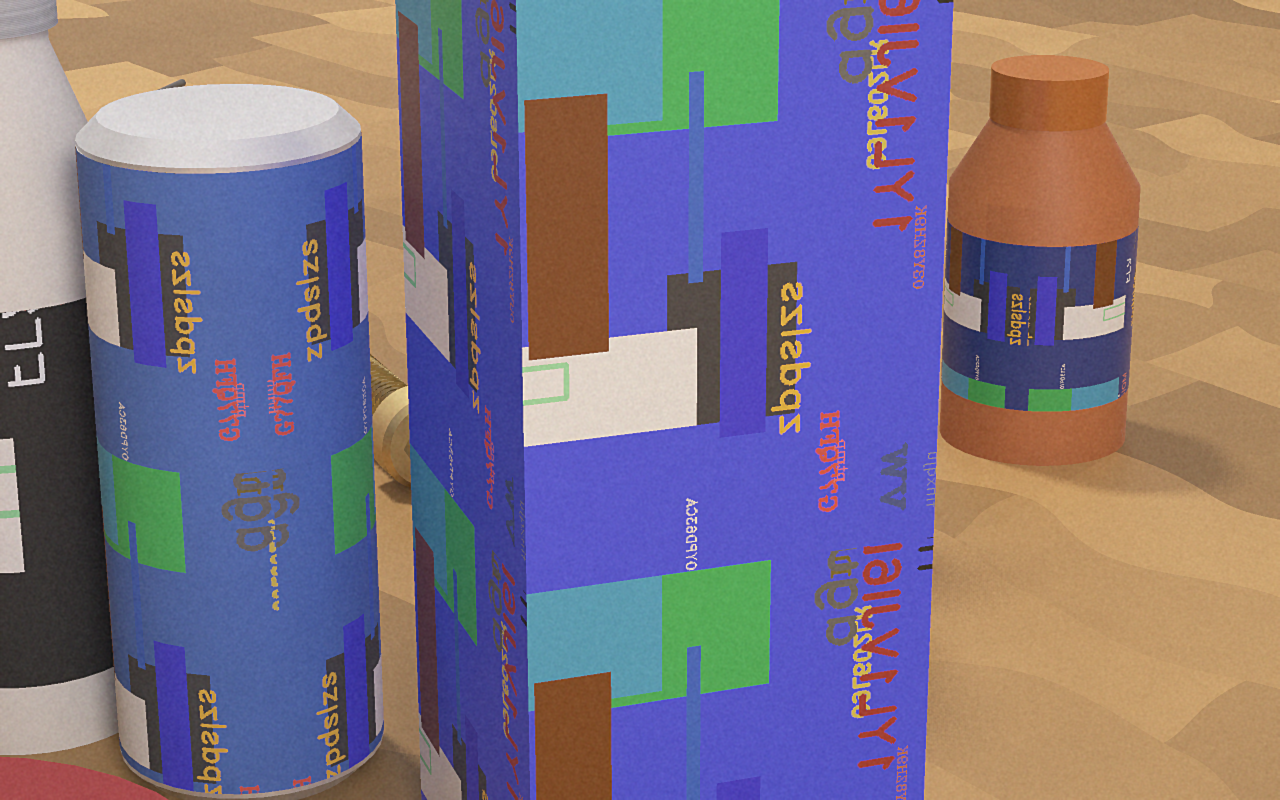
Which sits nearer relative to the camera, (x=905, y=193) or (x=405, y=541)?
(x=905, y=193)

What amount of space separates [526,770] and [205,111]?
0.474ft

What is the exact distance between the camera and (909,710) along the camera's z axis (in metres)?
0.464

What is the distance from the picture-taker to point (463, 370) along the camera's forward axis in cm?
45.4

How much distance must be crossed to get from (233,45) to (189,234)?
720mm

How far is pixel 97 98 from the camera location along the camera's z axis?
1095 mm

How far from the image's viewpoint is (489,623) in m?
0.457

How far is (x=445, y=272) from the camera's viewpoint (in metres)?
0.458

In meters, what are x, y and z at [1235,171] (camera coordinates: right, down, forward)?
(0.216, -0.083, 0.984)

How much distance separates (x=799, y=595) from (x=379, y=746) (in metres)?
0.138

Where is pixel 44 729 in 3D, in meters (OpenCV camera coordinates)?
(-0.121, 0.067, 0.551)

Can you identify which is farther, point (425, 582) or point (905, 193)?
point (425, 582)

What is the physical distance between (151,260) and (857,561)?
5.55 inches

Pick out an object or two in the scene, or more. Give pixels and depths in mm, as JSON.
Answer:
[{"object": "bottle", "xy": [1040, 272], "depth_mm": 687}]

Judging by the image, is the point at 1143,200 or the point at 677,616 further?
the point at 1143,200

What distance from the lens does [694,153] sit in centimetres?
41.7

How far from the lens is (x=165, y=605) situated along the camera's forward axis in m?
0.514

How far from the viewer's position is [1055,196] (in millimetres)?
682
